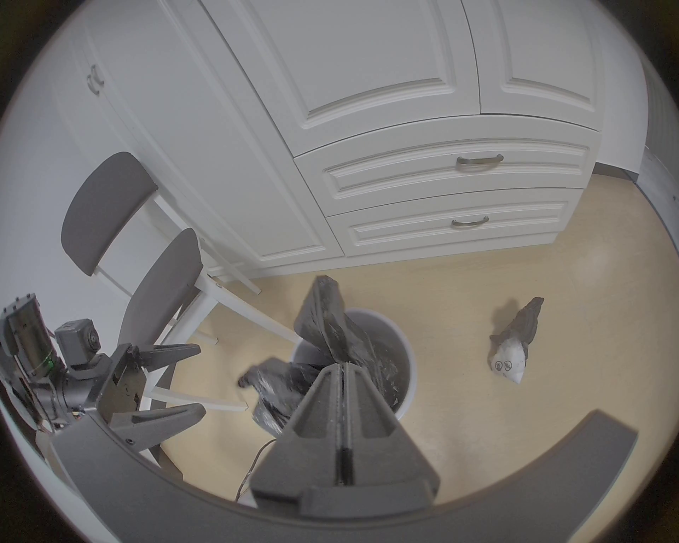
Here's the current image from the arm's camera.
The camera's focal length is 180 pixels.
Depth-wise, of the point at (491,201) and the point at (187,371), the nearer is the point at (491,201).
Depth-wise, of the point at (370,210) and the point at (405,184), the nearer is the point at (405,184).
Depth-wise, of the point at (242,176) and the point at (492,279), the nearer is the point at (242,176).
The distance of the point at (492,279) from the point at (446,288) is about 0.16 m.
